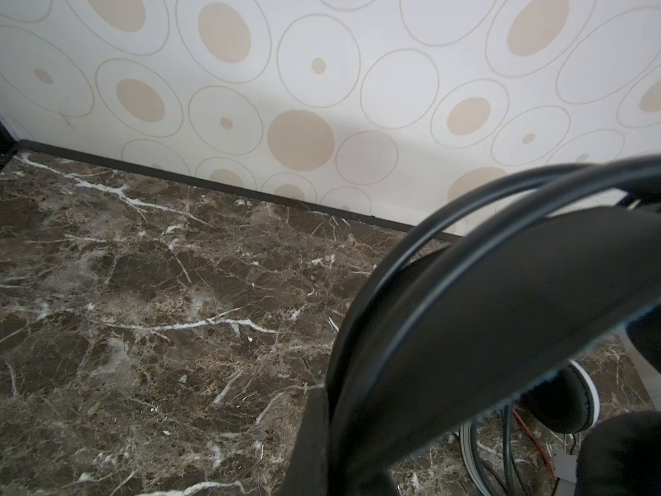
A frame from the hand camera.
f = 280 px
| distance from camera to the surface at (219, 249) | 0.41 metres. |
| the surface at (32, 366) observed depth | 0.29 metres. |
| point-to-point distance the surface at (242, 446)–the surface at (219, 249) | 0.24 metres. |
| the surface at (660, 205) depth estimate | 0.07 metres. |
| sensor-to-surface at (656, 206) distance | 0.07 metres. |
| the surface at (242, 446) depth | 0.31 metres. |
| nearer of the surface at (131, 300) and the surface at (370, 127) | The surface at (131, 300). |
